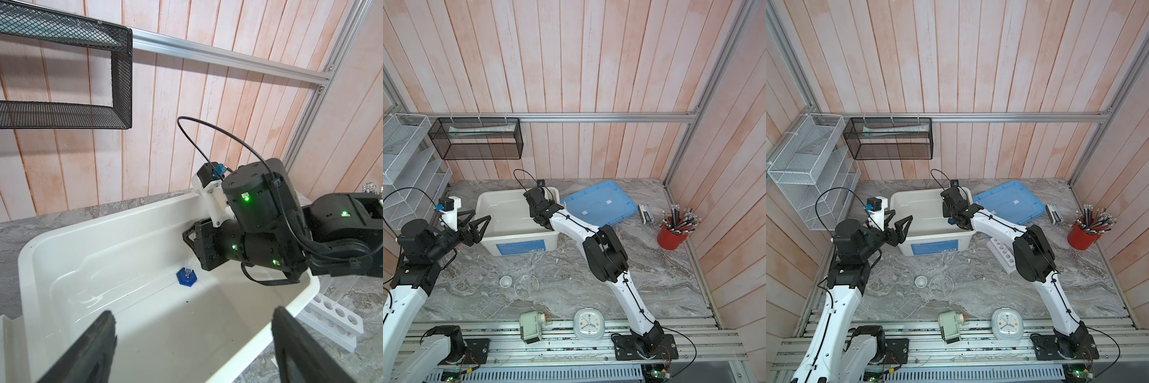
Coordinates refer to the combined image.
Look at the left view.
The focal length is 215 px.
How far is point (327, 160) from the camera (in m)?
0.820
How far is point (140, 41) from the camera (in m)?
0.409
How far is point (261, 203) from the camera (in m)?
0.227
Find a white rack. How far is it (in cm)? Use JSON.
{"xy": [333, 315], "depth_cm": 40.3}
